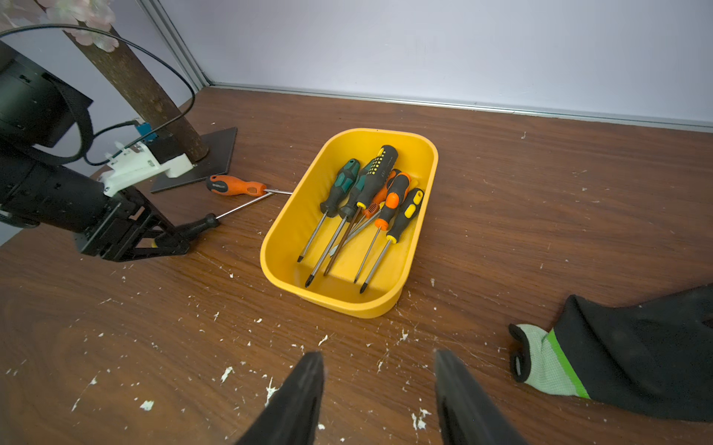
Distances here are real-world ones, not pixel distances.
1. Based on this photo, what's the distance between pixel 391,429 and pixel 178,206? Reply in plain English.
I get 47.7 centimeters.
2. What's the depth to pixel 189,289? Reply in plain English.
Its depth is about 34.8 centimeters.
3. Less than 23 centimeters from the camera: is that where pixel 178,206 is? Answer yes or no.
No.
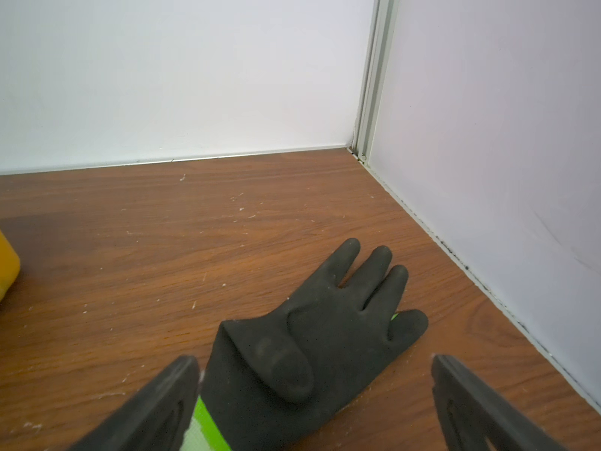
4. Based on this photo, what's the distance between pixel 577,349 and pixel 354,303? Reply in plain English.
I get 19.8 centimeters.
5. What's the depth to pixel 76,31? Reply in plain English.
Its depth is about 35.4 centimeters.
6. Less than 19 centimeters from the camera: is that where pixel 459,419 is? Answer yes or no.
Yes.
